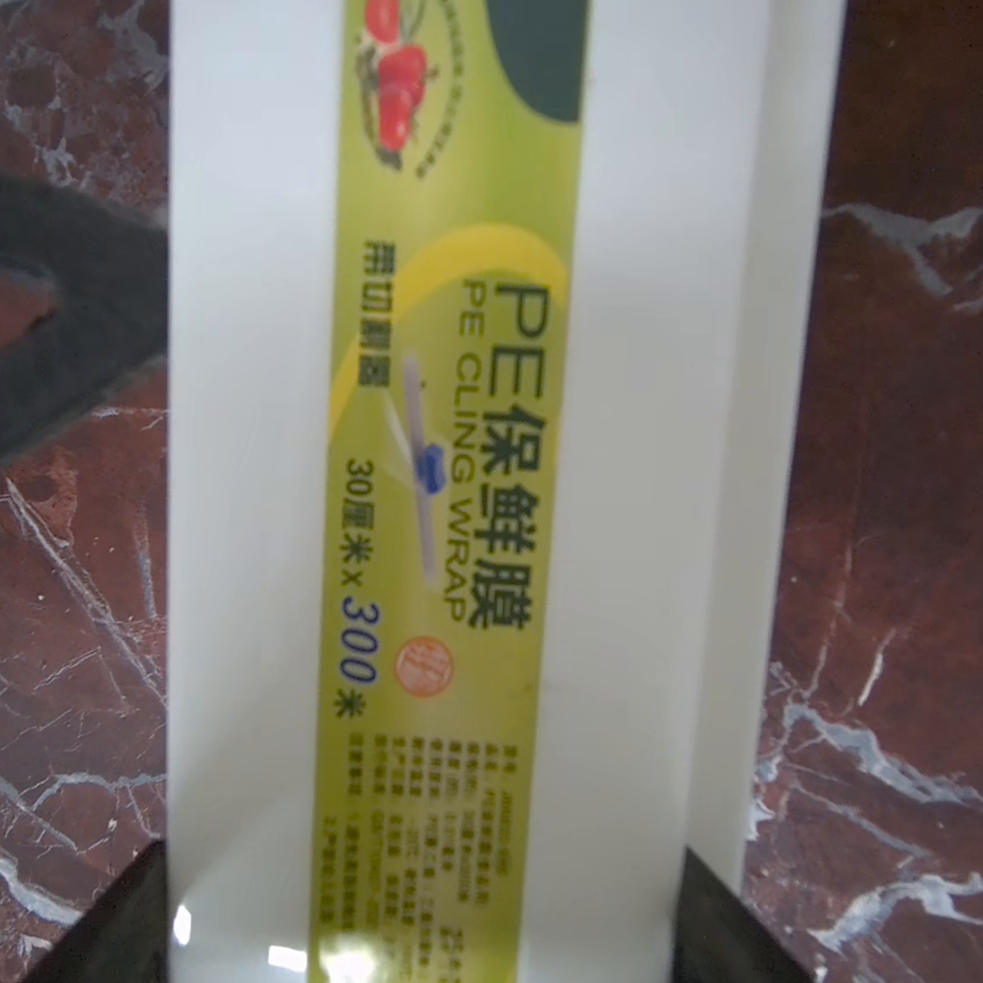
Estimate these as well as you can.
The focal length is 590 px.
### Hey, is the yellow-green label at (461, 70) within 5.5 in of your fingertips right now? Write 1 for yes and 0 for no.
1

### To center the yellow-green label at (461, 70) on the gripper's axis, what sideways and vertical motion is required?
0.2 in to the right, 4.0 in up

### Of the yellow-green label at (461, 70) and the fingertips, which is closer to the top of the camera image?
the yellow-green label at (461, 70)

